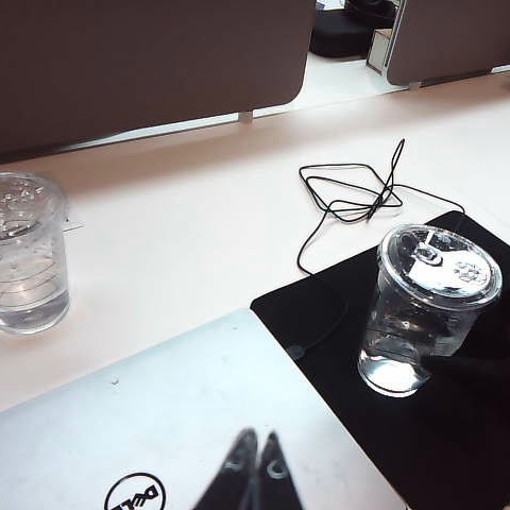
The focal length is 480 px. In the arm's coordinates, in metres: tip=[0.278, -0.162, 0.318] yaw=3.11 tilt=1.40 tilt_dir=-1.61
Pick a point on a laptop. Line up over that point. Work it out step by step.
Laptop: at (117, 415)
Spot straight below the gripper: below the image
Gap right in the image ≈ -0.113 m
Gap up in the image ≈ 0.165 m
Image right, in the arm's axes = (cos(yaw), sin(yaw)) = (cos(3.11), sin(3.11)) = (-1.000, 0.032)
Image up, in the arm's axes = (-sin(yaw), cos(yaw)) = (-0.032, -1.000)
Move = gap right × image right + gap up × image up = -0.113 × (-1.000, 0.032) + 0.165 × (-0.032, -1.000) = (0.108, -0.169) m
Goal = tip + move = (0.278, -0.162) + (0.108, -0.169) = (0.386, -0.331) m
Length of the move = √(0.108² + (-0.169)²) = 0.201 m
Lined up before the move (within 0.02 m)? 0.201 ≥ 0.02, so no
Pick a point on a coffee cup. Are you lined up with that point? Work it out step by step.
Coffee cup: at (427, 309)
Spot straight below the gripper: below the image
Gap right in the image ≈ 0.110 m
Gap up in the image ≈ 0.199 m
Image right, in the arm's axes = (cos(yaw), sin(yaw)) = (cos(3.11), sin(3.11)) = (-1.000, 0.032)
Image up, in the arm's axes = (-sin(yaw), cos(yaw)) = (-0.032, -1.000)
Move = gap right × image right + gap up × image up = 0.110 × (-1.000, 0.032) + 0.199 × (-0.032, -1.000) = (-0.116, -0.195) m
Goal = tip + move = (0.278, -0.162) + (-0.116, -0.195) = (0.162, -0.357) m
Length of the move = √((-0.116)² + (-0.195)²) = 0.227 m
Lined up (within 0.02 m)? 0.227 ≥ 0.02, so no
